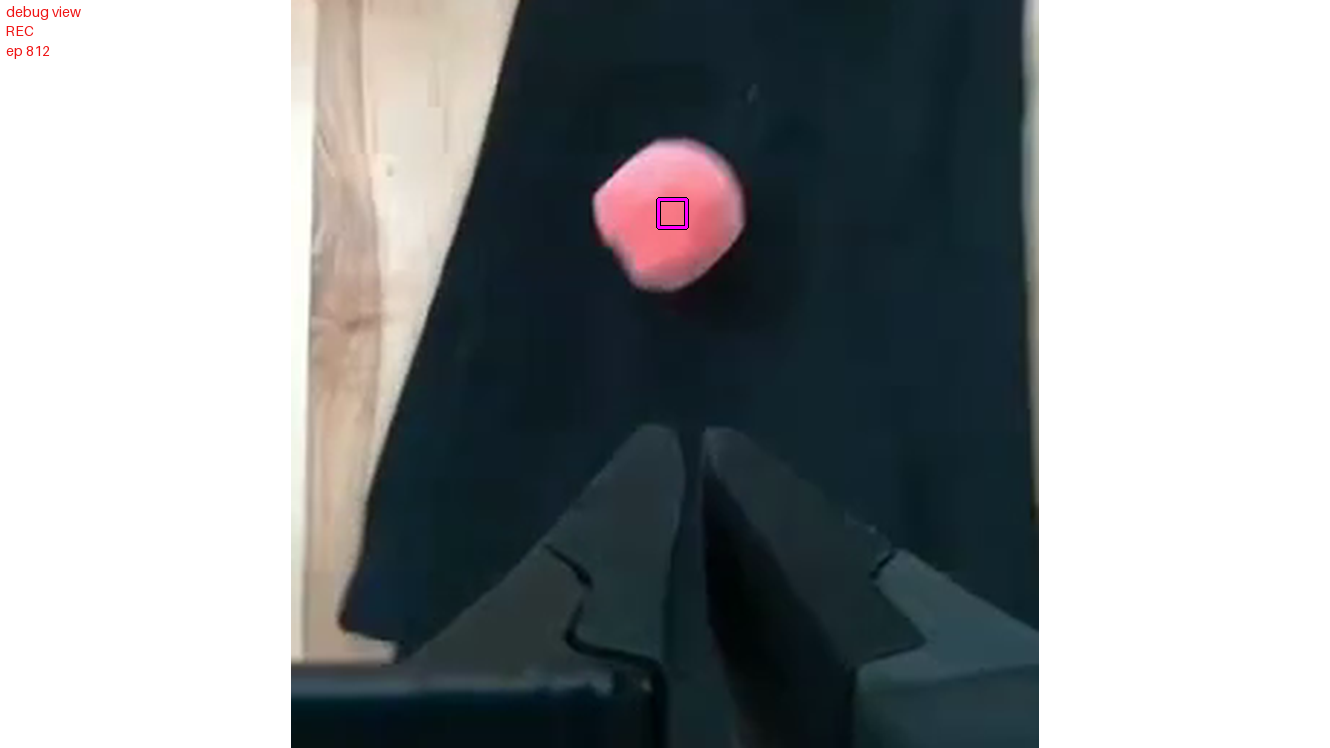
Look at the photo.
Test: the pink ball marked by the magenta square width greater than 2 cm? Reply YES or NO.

YES

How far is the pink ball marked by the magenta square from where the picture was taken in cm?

20.8

